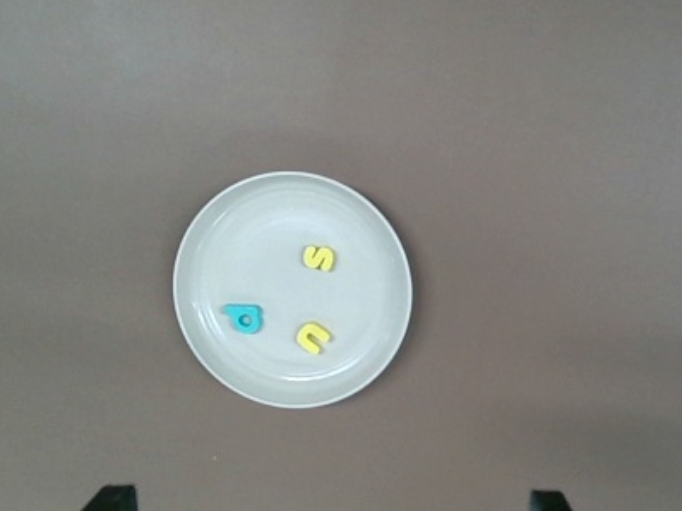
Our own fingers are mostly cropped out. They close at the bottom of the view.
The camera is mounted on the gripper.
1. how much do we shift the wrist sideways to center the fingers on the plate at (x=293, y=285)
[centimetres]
It's 6.1 centimetres left.
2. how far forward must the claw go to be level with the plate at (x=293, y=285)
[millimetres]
402 millimetres along the approach axis.
